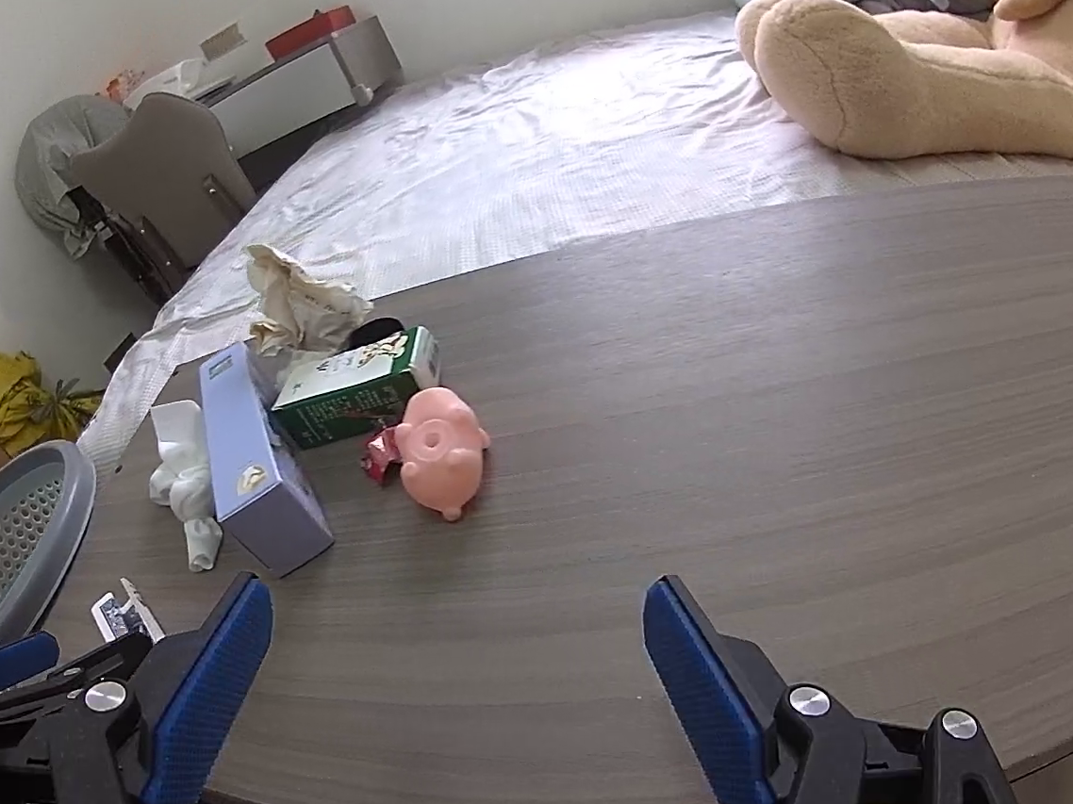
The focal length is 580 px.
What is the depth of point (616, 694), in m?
0.155
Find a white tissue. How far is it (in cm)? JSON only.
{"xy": [304, 315], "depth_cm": 30.9}
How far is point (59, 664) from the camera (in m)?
0.254
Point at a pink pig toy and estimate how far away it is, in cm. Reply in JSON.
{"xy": [439, 438], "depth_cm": 22.3}
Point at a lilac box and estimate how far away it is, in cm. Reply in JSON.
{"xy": [267, 502], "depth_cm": 21.8}
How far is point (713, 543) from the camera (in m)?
0.176
